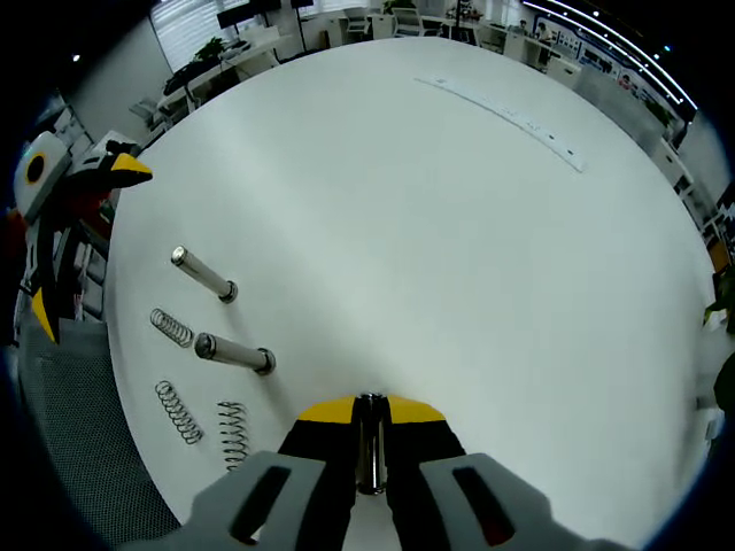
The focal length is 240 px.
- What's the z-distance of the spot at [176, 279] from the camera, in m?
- About 0.167 metres.
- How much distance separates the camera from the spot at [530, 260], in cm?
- 15.1 centimetres, roughly.
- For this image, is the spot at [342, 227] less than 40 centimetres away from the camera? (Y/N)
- Y
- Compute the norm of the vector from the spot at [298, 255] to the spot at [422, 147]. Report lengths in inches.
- ~6.1 inches
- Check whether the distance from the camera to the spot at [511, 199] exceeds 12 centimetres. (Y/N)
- Y
